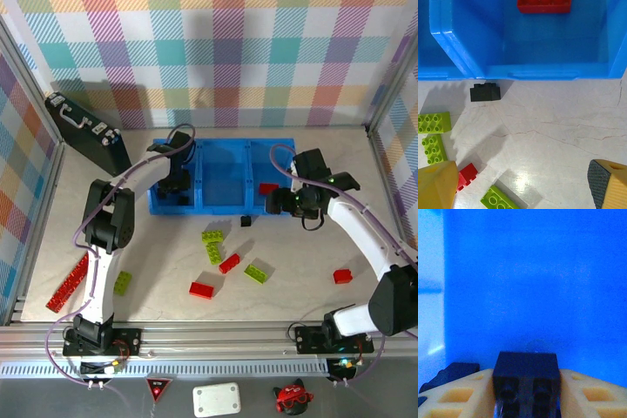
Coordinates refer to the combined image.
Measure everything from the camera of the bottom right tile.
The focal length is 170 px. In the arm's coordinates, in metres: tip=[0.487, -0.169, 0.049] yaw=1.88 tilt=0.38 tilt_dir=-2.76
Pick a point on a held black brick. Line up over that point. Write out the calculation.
Held black brick: pixel (526, 367)
Spot straight below the gripper: (526, 378)
Gap right in the picture ≈ 0.000 m
Gap up in the picture ≈ 0.010 m
Picture right, in the arm's axes = (cos(yaw), sin(yaw)) = (cos(1.88), sin(1.88)) = (-0.304, 0.953)
Picture up, in the arm's axes = (-sin(yaw), cos(yaw)) = (-0.953, -0.304)
Move = gap right × picture right + gap up × picture up = 0.000 × (-0.304, 0.953) + 0.010 × (-0.953, -0.304) = (-0.010, -0.003) m
New position = tip + move = (0.487, -0.169) + (-0.010, -0.003) = (0.477, -0.172) m
Distance to move = √((-0.010)² + (-0.003)²) = 0.010 m
Lined up to begin with (within 0.02 m)? 0.010 < 0.02, so yes
